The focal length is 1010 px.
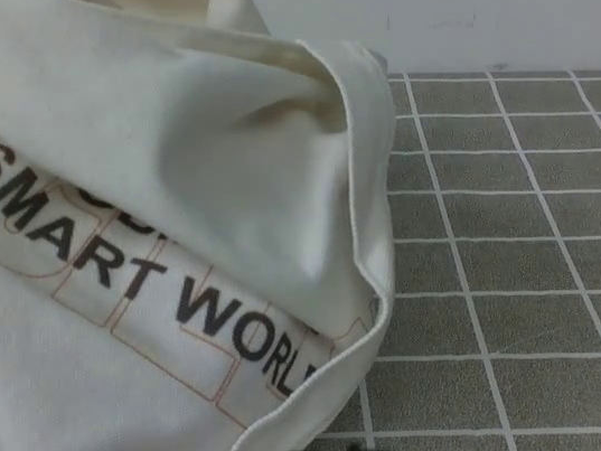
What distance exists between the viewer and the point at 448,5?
54.6cm

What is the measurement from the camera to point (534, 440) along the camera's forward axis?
32.7cm

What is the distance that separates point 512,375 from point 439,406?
0.031 meters

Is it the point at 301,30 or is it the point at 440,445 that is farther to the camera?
the point at 301,30

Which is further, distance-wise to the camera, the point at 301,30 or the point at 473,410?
the point at 301,30

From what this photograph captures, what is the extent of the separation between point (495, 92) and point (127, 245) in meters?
0.344

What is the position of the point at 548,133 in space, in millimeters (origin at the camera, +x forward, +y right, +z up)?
(506, 123, 46)

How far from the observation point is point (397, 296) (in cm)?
39.6

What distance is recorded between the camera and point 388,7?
1.812 ft

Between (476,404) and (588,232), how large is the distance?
12.2 cm

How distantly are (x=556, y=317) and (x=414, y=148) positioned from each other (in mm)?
143

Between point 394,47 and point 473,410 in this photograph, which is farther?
point 394,47

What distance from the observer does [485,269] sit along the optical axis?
409 mm

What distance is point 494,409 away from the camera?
1.116ft

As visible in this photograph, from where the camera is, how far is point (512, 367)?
35.8 cm

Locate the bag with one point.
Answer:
(17, 381)

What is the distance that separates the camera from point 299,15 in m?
0.557

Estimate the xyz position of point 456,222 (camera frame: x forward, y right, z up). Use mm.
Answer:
(439, 67, 1)
